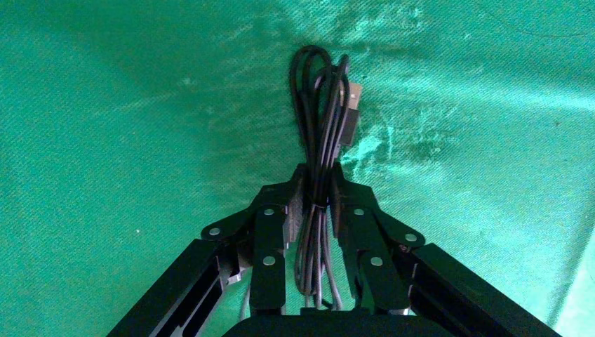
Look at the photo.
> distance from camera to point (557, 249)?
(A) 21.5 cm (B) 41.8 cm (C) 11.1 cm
A
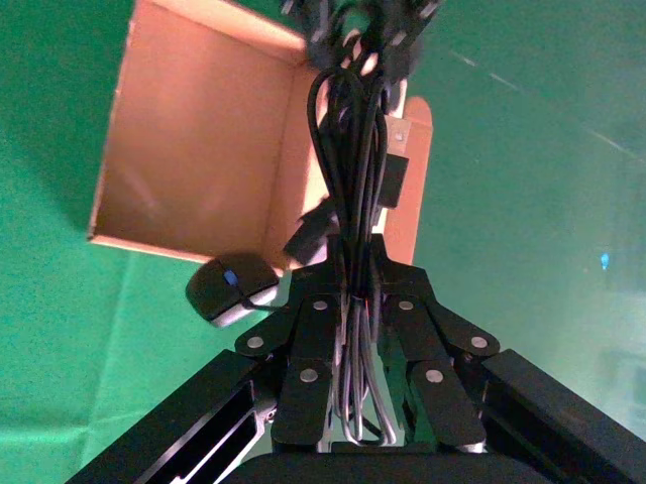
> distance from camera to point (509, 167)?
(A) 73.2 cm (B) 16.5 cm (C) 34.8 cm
A
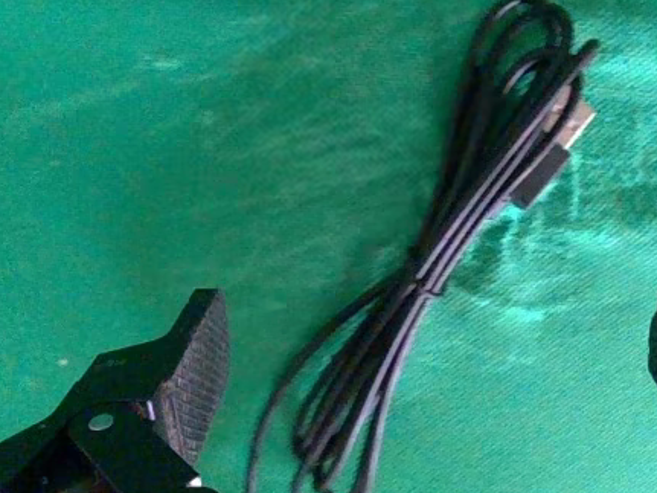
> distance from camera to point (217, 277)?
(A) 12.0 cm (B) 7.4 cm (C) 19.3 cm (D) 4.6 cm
C
